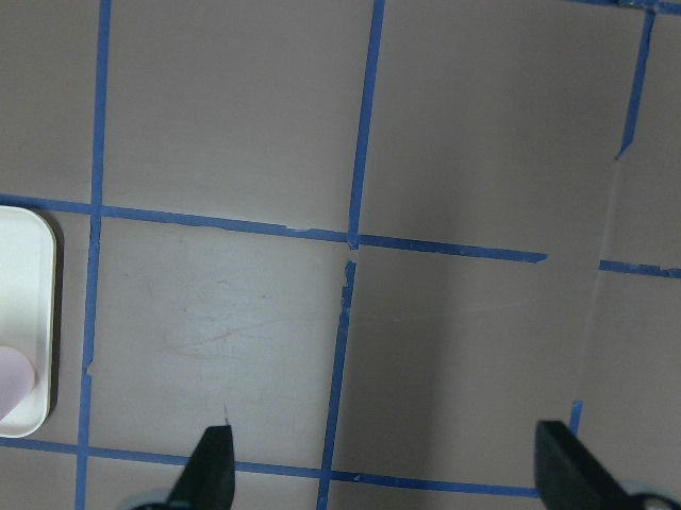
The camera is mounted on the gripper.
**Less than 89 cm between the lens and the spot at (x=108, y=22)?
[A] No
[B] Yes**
B

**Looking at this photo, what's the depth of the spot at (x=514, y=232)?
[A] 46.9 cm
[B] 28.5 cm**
A

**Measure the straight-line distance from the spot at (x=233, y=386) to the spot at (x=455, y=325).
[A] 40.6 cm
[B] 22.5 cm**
B

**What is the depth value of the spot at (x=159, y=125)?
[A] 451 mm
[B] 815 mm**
A

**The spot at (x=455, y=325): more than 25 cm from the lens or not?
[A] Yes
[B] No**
A

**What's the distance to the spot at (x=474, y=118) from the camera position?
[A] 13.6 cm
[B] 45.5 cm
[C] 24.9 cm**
B

